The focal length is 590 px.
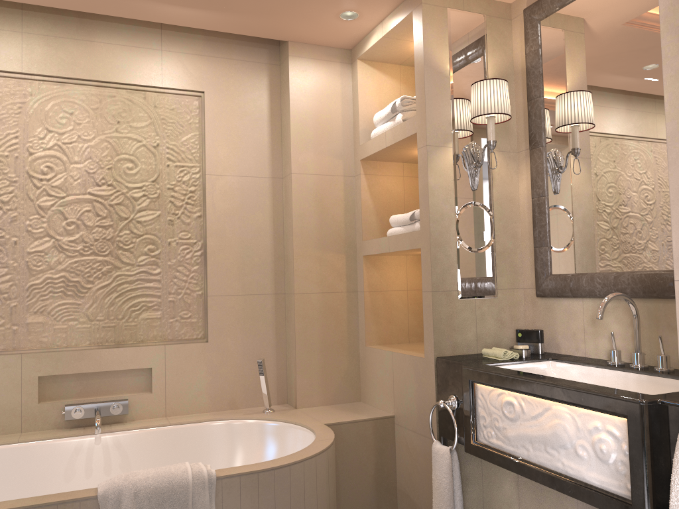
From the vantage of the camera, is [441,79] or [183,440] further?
[183,440]

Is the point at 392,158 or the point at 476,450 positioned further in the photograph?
the point at 392,158

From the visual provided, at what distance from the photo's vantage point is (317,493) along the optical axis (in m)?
2.24

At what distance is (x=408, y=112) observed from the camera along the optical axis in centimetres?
287

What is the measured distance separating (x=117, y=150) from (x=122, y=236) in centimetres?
44

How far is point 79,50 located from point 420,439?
8.11ft

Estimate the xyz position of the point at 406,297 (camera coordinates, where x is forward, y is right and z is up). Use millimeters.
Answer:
(3271, 371, -238)

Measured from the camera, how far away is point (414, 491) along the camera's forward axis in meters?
2.68

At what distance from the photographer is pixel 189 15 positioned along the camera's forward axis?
112 inches

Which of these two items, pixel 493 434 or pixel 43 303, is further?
pixel 43 303

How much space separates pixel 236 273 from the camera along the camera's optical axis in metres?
3.13

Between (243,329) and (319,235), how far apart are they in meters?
0.65

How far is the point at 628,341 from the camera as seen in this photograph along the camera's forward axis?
221 cm

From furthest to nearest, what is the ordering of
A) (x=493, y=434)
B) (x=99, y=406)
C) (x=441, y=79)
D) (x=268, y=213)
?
1. (x=268, y=213)
2. (x=99, y=406)
3. (x=441, y=79)
4. (x=493, y=434)

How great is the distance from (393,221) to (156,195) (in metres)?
1.22

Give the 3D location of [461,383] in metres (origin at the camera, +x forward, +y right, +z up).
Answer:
(2.35, 0.49, -0.52)

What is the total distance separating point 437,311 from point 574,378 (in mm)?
601

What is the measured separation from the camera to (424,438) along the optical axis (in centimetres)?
261

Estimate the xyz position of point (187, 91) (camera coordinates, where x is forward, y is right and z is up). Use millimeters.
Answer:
(3103, -803, 859)

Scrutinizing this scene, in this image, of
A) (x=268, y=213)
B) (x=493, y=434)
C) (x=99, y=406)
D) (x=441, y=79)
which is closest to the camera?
(x=493, y=434)

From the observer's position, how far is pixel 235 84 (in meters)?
3.19

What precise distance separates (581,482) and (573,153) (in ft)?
4.33

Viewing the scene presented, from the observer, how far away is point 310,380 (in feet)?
10.2
